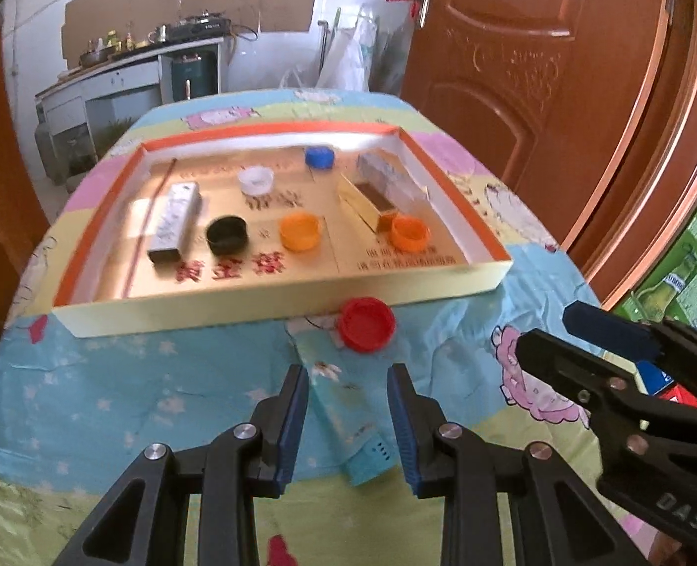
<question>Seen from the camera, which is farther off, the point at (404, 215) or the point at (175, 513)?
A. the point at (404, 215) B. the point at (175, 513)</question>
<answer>A</answer>
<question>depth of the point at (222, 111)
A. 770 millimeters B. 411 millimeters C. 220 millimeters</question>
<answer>B</answer>
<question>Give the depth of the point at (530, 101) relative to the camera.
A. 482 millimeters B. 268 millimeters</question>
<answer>A</answer>
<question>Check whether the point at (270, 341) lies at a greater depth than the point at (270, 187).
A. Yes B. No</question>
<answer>B</answer>
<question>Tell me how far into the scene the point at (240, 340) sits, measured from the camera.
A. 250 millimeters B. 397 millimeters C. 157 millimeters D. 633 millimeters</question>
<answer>C</answer>
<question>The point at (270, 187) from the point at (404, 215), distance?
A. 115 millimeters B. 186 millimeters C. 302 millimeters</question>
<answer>A</answer>
